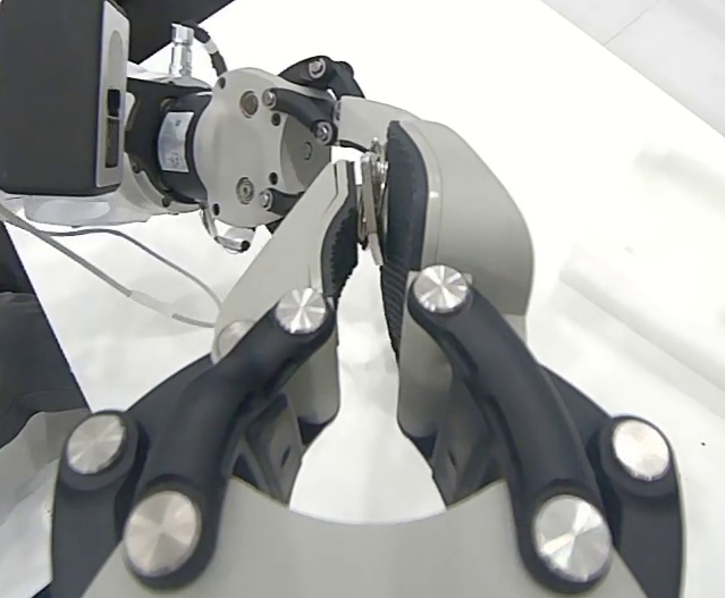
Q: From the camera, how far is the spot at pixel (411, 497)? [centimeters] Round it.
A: Around 45 cm.
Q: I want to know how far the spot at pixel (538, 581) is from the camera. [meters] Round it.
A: That's 0.06 m.
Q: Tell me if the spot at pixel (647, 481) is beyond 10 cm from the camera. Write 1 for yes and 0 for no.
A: 0
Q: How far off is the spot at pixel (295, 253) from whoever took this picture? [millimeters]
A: It's roughly 102 mm from the lens.
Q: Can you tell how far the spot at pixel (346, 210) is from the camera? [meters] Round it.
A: Looks like 0.11 m.
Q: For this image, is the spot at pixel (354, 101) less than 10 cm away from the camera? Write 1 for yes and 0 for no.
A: 0
